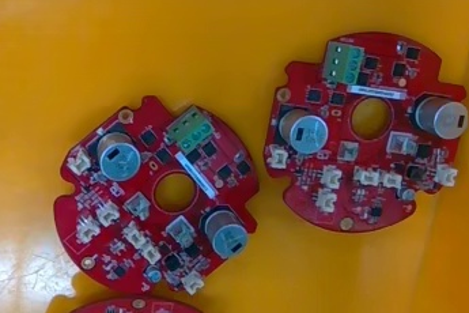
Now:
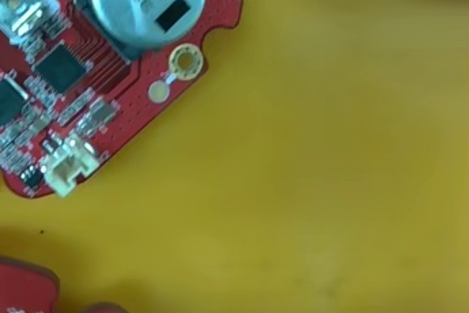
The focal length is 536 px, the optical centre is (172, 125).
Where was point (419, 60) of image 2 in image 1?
[323, 239]
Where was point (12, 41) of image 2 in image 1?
[177, 241]
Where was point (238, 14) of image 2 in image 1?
[255, 227]
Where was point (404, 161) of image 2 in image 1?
[316, 273]
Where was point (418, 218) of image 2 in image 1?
[321, 294]
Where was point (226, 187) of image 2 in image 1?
[244, 282]
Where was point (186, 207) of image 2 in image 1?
[228, 289]
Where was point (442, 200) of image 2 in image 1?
[331, 288]
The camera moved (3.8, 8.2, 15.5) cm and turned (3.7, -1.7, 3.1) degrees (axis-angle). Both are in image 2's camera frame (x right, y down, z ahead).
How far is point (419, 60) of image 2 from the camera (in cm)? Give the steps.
In image 1: (323, 239)
Lens distortion: small
Without the rotation = (323, 239) rotated by (-3.7, 1.7, -3.1) degrees = (350, 268)
Disparity in y = 268 - 60 = 208 px
Pixels from centre = 268 - 125 = 143 px
Depth = (focal length * move down - pixels from centre * move ahead) / disparity = (536 * 8.2 - 143 * 15.5) / 208 = (4395.2 - 2216.5) / 208 = 2178.7 / 208 = 10.5 cm
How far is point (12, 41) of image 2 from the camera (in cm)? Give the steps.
In image 1: (177, 241)
Lens distortion: small
Without the rotation = (177, 241) rotated by (-3.7, 1.7, -3.1) degrees = (200, 277)
Disparity in y = 277 - 41 = 236 px
Pixels from centre = 277 - 125 = 152 px
Depth = (focal length * move down - pixels from centre * move ahead) / disparity = (536 * 8.2 - 152 * 15.5) / 236 = (4395.2 - 2356) / 236 = 2039.2 / 236 = 8.6 cm
